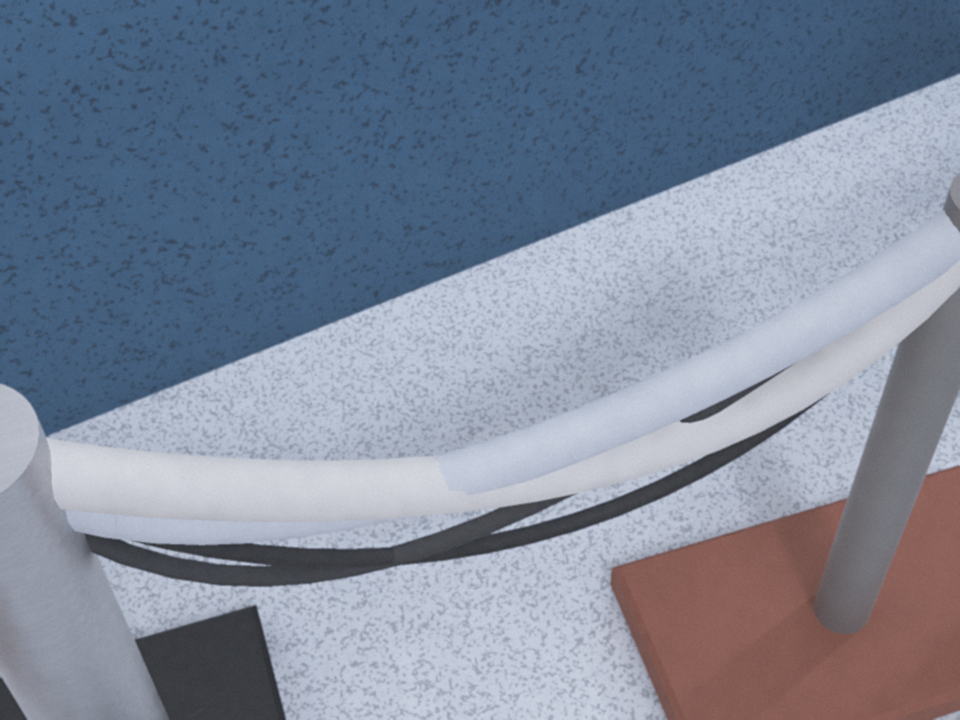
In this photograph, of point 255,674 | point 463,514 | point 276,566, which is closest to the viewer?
point 276,566

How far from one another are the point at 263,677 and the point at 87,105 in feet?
0.963

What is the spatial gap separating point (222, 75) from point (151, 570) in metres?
0.379

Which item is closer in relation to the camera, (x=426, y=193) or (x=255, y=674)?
(x=255, y=674)

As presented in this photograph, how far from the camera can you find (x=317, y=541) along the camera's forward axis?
1.625ft

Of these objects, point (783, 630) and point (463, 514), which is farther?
point (463, 514)

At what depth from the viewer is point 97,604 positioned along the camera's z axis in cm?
31.4

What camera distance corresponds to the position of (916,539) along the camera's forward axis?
474mm

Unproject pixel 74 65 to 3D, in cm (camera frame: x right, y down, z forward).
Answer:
(-16.8, -12.2, 61.6)

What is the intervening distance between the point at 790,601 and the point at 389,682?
127 mm

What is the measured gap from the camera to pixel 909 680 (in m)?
0.445

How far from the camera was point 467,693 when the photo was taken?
0.461 metres

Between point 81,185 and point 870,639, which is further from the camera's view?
point 81,185

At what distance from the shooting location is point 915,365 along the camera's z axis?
35.2cm

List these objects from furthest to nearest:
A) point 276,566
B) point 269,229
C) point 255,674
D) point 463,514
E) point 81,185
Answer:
point 269,229 > point 81,185 > point 463,514 > point 255,674 > point 276,566

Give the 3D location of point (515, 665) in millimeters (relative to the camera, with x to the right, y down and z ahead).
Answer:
(11, 96, 467)

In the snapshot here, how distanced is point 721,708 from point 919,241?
178 millimetres

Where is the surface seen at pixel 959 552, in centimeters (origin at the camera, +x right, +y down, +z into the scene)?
(15.2, 6.1, 47.1)

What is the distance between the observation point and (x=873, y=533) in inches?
16.09

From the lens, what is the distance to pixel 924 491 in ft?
1.592

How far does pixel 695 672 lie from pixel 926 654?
0.070 meters

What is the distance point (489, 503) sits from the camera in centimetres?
33.5

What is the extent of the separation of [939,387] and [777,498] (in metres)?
0.153
